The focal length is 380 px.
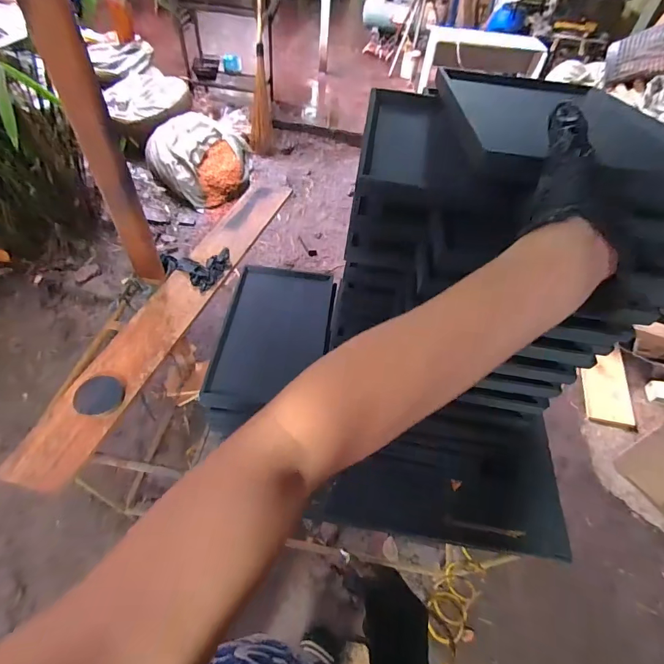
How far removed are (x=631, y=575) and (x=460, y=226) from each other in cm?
182.4

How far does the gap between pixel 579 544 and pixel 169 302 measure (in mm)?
1863

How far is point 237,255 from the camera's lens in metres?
1.299

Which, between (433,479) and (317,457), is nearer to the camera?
(317,457)

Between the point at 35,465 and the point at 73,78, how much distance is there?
789 millimetres

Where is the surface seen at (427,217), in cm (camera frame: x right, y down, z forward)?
(10.5, -12.5, 42.6)

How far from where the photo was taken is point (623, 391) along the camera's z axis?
1964mm

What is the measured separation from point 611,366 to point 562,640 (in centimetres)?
129.0

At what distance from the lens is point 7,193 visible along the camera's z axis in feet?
7.097

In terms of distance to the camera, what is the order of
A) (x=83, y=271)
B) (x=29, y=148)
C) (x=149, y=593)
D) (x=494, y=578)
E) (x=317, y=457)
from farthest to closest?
(x=83, y=271), (x=29, y=148), (x=494, y=578), (x=317, y=457), (x=149, y=593)

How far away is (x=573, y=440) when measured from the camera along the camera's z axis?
182.1 cm

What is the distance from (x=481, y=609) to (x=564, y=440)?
0.927 meters

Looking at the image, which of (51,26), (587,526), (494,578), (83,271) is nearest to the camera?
(51,26)

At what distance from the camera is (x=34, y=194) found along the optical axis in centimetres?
211.5

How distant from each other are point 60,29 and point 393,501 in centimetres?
107.1

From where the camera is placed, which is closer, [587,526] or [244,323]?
[244,323]

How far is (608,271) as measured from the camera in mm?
251

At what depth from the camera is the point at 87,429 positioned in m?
0.875

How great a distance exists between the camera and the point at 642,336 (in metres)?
1.931

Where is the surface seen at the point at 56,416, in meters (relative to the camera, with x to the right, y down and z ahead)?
(-0.660, 0.204, 0.882)

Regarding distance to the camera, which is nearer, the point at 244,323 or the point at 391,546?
the point at 244,323

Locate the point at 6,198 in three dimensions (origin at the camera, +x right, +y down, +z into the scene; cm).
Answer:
(-186.4, -75.3, 217.3)

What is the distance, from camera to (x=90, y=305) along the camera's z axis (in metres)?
2.253
